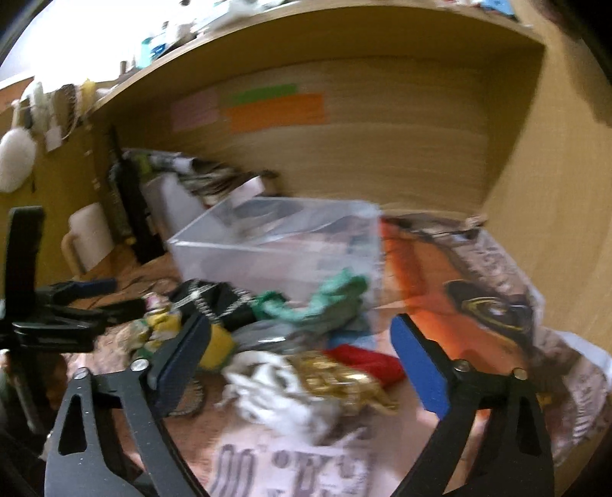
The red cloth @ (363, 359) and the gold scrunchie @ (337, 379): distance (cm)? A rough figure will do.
7 centimetres.
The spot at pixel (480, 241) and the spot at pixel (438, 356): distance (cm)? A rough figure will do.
41 centimetres.
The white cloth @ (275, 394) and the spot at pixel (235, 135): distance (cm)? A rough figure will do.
49 centimetres.
